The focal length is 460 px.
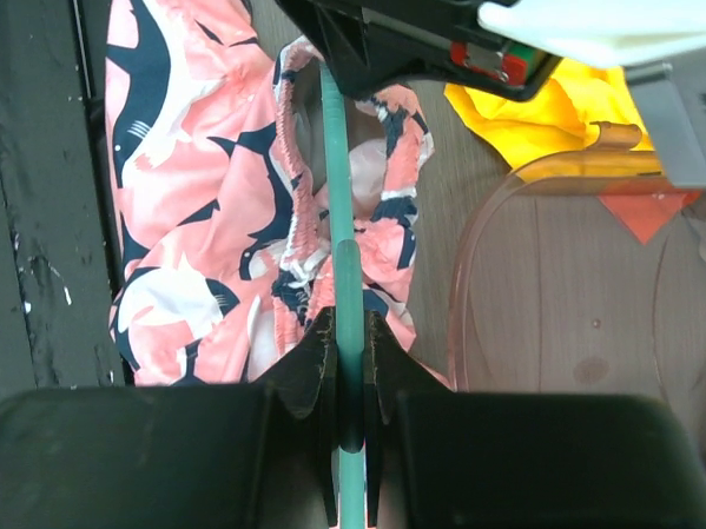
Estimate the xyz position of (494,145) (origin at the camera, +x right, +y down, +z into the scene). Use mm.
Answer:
(127, -107, 411)

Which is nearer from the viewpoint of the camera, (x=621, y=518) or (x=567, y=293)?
(x=621, y=518)

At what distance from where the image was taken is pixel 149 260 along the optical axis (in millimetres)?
337

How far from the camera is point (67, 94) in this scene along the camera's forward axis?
0.340m

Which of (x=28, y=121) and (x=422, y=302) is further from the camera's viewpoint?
(x=422, y=302)

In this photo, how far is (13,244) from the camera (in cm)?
33.7

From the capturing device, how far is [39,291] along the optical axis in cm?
34.4

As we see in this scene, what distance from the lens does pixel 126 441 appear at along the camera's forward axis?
0.106 ft

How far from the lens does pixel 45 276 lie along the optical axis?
34.5cm

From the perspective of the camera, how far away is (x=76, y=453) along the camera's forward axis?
3.2 centimetres

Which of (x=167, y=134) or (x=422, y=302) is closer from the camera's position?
(x=167, y=134)

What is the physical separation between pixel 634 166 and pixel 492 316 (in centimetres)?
17.6

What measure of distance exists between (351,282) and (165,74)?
11.41 inches

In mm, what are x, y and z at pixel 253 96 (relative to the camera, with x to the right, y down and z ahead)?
(-76, -130, 356)

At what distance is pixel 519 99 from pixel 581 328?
41.2cm

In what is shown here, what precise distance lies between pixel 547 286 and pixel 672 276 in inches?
6.07

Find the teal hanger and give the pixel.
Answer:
(345, 288)

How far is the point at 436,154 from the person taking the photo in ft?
1.373
